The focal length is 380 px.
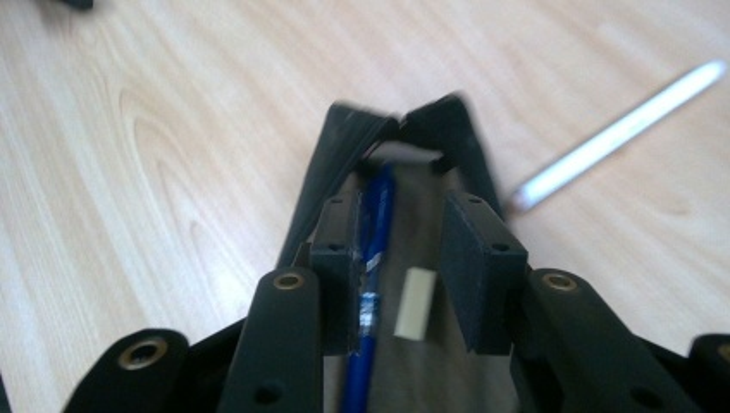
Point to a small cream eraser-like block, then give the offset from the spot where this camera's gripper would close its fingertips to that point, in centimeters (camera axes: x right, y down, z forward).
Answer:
(414, 302), offset (1.5, 4.0, 6.9)

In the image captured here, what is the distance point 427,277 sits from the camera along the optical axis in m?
0.185

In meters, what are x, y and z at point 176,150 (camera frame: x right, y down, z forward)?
(-0.120, -0.035, 0.237)

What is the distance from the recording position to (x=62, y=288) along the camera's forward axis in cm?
21.4

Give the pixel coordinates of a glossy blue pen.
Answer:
[371, 258]

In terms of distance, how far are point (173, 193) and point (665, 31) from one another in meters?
0.325

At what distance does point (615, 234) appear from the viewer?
0.197 metres

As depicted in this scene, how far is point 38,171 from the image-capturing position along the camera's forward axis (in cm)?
24.2

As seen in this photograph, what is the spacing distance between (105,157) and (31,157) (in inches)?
2.08

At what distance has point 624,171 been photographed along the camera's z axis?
0.682ft

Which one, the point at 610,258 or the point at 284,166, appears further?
the point at 284,166

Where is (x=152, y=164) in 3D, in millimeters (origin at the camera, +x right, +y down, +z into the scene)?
(-134, -26, 236)

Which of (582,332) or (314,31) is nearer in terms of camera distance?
(582,332)

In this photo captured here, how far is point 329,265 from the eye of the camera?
2.96 inches

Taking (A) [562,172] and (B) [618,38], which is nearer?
(A) [562,172]

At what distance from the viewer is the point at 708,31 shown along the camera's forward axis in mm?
233

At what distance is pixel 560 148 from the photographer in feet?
0.707

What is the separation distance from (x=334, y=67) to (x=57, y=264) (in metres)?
0.207

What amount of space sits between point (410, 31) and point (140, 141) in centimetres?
19.3
